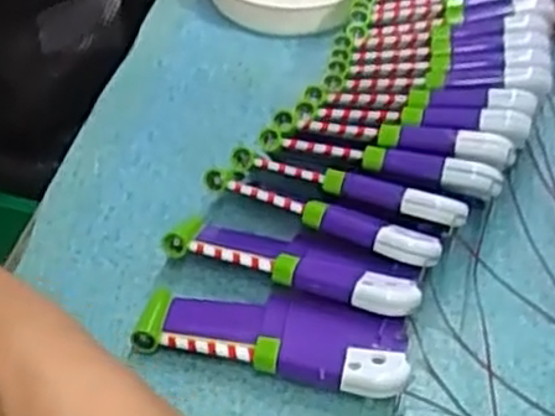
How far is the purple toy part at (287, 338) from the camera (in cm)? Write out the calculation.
Edge pixels: (143, 310), (410, 367)
True size ≈ 12.1 cm
Size in pixels = √((410 - 143)² + (367 - 310)²) = 273 px
Focal length ≈ 880 px
Distance = focal length · true size / size in pixels = 880 · 12.1 / 273 = 39.0 cm
